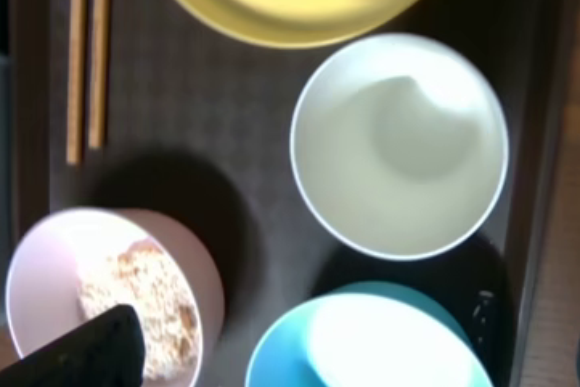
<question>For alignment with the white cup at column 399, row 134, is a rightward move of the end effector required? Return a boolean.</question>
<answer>True</answer>
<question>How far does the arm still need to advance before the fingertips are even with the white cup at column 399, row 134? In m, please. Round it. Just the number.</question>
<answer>0.17</answer>
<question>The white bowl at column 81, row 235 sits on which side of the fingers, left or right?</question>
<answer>left</answer>
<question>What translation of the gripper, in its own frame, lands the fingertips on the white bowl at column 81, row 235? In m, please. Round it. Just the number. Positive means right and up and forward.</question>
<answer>[-0.15, -0.09, 0.17]</answer>
